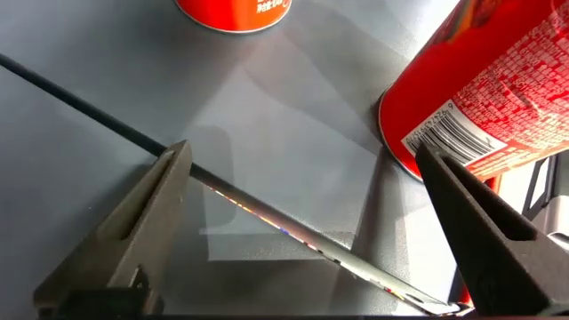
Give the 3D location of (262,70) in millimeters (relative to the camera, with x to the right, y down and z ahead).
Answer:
(-12, -50, 153)

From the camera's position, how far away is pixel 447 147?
4.49 inches

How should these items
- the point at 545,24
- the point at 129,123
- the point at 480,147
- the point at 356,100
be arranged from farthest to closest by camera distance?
the point at 356,100 > the point at 129,123 > the point at 480,147 > the point at 545,24

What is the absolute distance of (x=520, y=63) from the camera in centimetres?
7.9

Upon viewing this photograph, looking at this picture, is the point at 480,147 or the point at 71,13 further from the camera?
the point at 71,13

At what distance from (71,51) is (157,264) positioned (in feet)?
0.393

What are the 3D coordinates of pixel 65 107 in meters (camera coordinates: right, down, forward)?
(-0.099, -0.027, 0.131)

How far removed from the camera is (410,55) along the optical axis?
0.171 meters

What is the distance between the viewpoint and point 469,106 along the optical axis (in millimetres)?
97

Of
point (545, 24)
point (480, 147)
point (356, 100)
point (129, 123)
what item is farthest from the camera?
point (356, 100)

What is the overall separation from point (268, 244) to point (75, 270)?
6.9cm

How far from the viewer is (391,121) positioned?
13.5cm

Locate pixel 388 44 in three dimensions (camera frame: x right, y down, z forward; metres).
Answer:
(0.061, -0.071, 0.172)

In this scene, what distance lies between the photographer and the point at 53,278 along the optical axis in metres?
0.066

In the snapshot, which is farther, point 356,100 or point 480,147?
point 356,100

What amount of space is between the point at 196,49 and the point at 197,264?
107 mm

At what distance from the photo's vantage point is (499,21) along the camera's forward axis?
80 millimetres

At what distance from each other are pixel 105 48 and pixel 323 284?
0.151m

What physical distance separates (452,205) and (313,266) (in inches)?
2.26

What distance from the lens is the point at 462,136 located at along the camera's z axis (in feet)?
0.349

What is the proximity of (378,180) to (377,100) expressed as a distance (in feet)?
0.148

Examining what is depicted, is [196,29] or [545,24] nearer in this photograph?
[545,24]

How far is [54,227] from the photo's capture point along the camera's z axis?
0.113 m
